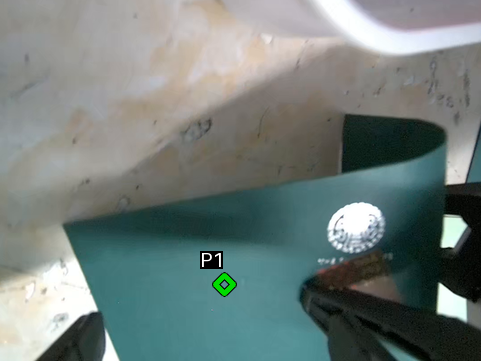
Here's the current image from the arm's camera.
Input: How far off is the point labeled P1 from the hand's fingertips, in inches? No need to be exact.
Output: 1
